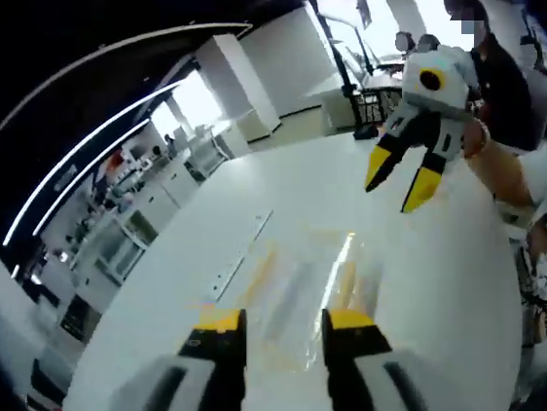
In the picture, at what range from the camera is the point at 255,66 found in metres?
4.465

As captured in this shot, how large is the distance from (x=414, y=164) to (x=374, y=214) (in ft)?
0.704

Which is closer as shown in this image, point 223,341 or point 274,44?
point 223,341

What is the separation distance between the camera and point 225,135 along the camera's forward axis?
2.957m

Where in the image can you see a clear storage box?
[302,298]

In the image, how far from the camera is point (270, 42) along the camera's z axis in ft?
12.805

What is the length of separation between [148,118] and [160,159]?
2117 mm

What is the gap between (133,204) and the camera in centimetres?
229.9

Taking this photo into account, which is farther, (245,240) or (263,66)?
(263,66)

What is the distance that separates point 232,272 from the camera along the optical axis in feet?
1.499

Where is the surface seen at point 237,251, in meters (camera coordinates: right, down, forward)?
(-0.090, 0.116, 0.506)

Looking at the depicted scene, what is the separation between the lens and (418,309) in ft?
0.684

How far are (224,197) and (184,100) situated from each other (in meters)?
5.469

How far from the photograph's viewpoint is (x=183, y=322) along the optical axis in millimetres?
391

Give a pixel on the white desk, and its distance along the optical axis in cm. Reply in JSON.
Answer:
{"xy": [433, 274], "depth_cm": 23.2}

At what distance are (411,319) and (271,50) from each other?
5.578 metres

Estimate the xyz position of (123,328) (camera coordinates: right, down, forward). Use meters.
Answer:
(-0.520, 0.406, 0.460)

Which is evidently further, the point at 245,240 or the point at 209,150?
the point at 209,150

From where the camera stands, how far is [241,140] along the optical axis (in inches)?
129.82
